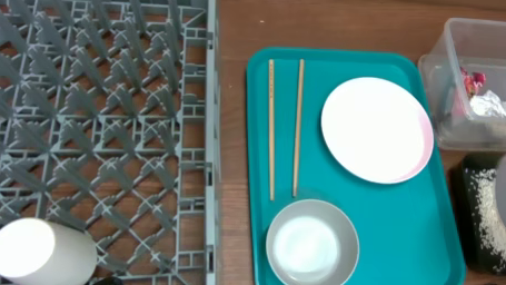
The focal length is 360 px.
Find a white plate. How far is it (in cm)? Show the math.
Pixel: (376, 128)
Endpoints: (324, 104), (430, 156)
Apparent span = sqrt((430 - 324)^2 + (156 - 104)^2) = 118 px
True span: about 18.7 cm
Depth = focal length * true span / apparent span = 360 * 18.7 / 118 = 57.1 cm
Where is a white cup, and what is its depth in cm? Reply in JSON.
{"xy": [40, 252], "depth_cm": 33.5}
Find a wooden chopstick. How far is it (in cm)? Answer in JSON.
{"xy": [299, 92], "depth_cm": 58.7}
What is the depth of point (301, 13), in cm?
65.6
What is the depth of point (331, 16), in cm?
66.8
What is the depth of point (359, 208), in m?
0.54
